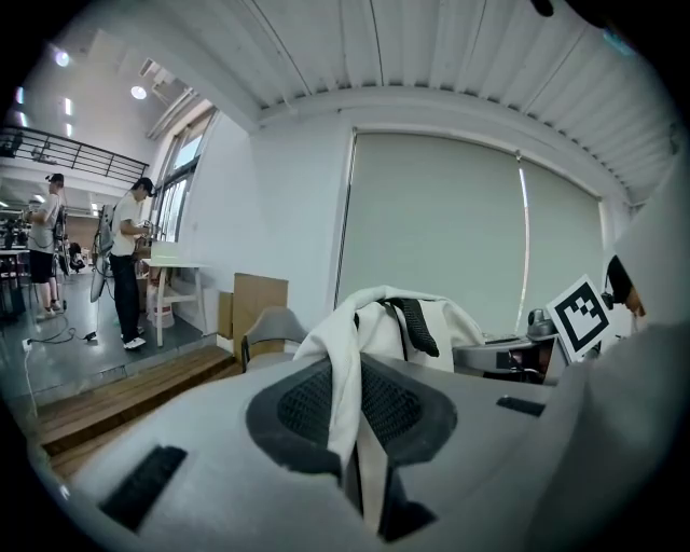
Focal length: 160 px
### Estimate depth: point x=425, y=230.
Roughly 126.0 centimeters from the viewpoint.

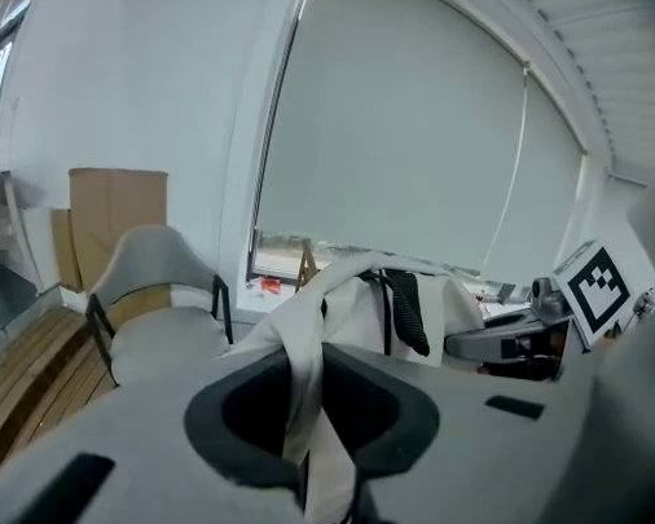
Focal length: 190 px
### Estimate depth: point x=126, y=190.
Roughly 56.0 centimeters from the viewpoint.

